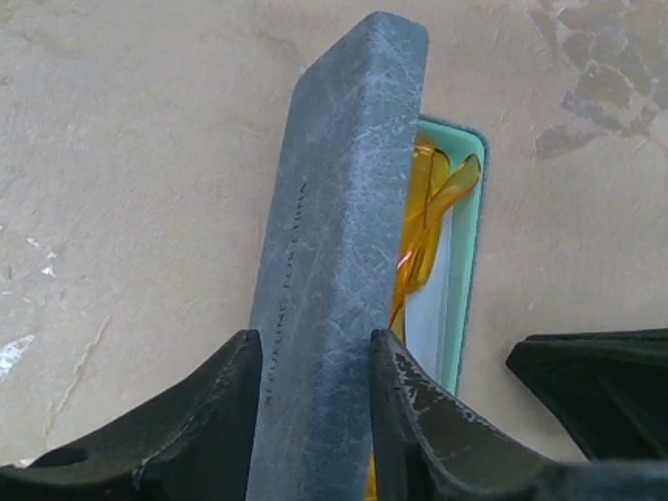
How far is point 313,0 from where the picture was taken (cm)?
The depth is 24.9 centimeters.
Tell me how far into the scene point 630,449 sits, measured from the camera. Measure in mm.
I'd say 199 millimeters.
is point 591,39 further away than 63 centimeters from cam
nope
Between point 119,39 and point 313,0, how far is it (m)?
About 0.079 meters.
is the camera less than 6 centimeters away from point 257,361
nope
